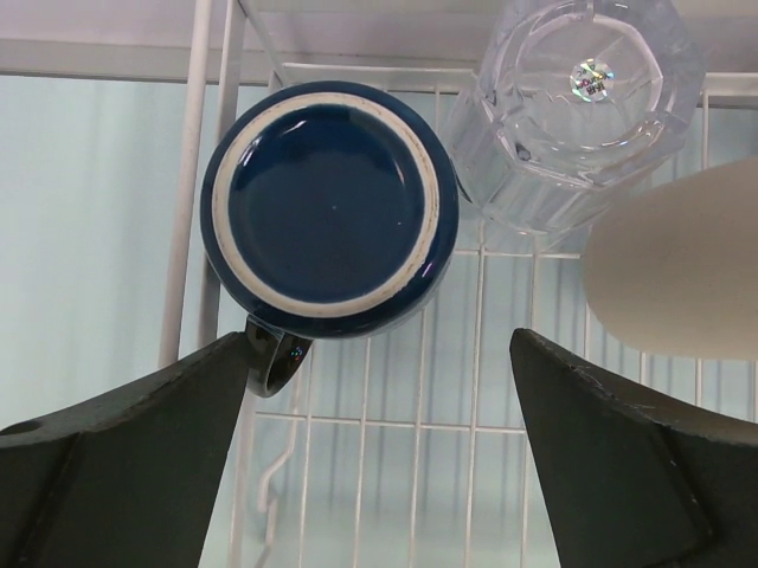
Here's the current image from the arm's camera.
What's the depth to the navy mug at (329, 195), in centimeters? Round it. 14 cm
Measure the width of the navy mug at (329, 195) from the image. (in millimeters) 80 mm
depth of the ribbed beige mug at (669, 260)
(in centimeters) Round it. 16 cm
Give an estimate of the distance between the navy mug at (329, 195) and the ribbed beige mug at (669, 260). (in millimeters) 117 mm
